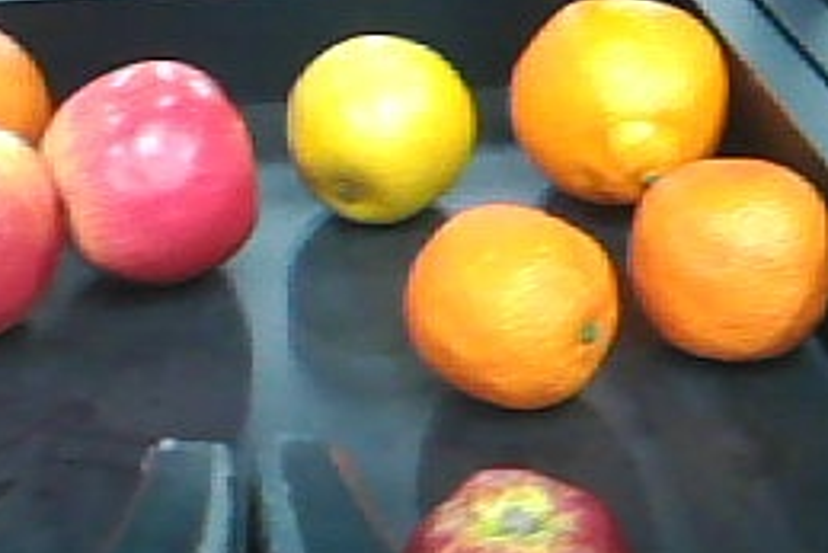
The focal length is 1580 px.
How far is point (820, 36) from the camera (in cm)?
71.4
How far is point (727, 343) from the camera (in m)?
0.581
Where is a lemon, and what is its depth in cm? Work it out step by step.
Position in the image: (382, 116)
Opposite edges: (382, 36), (382, 222)
Size in pixels = 222 - 36 = 186 px
Physical size ≈ 8.3 cm
Depth = focal length × physical size / size in pixels = 1580 × 8.3 / 186 = 70.5 cm
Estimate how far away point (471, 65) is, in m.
0.851
